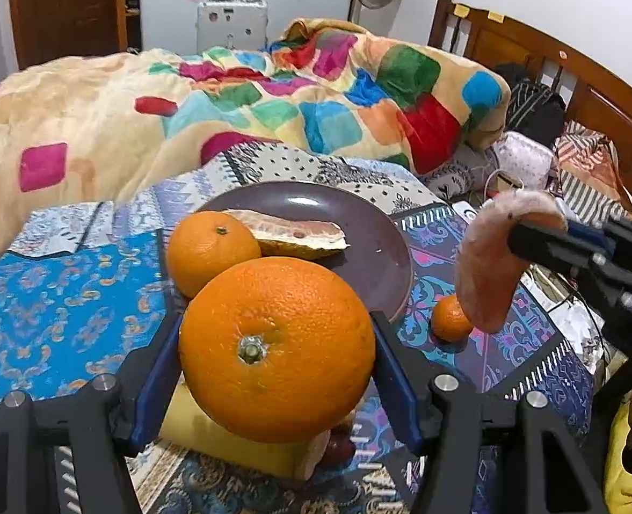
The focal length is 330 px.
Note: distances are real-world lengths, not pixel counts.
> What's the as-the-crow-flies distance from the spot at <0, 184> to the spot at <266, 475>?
569 millimetres
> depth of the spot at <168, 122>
488 millimetres
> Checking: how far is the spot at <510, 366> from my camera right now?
233 millimetres
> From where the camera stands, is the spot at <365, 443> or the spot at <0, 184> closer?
the spot at <365, 443>
